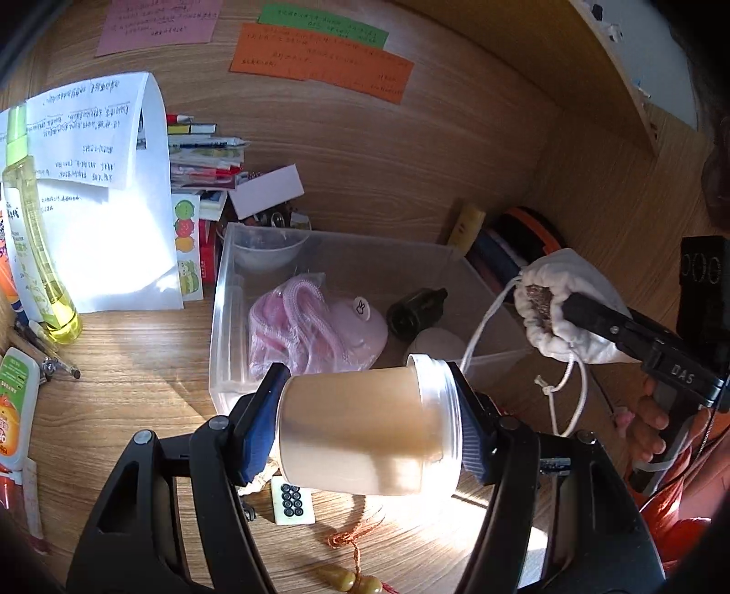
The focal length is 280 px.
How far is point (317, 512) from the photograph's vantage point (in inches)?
5.67

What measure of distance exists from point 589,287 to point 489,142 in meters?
0.344

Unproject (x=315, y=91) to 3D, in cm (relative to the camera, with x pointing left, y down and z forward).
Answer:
(5.6, -23.0, 25.3)

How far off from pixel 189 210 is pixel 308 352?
0.156 meters

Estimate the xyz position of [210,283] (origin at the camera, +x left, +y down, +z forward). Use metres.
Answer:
(0.166, -0.014, 0.268)

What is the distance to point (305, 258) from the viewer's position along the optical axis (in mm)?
278

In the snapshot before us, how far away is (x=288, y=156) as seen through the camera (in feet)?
0.980

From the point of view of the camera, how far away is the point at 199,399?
17.8cm

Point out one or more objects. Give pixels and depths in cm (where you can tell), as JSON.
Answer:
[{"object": "orange-corded charm", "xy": [347, 575]}, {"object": "clear bowl", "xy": [266, 254]}, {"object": "clear plastic bin", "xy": [219, 320]}, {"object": "pink pouch", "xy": [292, 325], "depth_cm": 20.3}, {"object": "dark green bottle", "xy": [417, 312], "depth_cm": 26.5}, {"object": "yellow bottle", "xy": [32, 219]}]

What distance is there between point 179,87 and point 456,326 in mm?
418

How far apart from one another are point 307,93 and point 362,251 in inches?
7.66

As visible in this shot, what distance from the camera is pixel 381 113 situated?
0.298 meters

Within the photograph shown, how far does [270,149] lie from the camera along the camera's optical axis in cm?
28.4

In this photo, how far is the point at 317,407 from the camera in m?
0.093

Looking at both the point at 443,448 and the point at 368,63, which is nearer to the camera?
the point at 443,448

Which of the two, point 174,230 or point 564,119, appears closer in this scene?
point 174,230

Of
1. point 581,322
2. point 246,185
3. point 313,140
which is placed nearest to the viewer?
point 581,322

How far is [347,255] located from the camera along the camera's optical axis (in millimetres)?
285
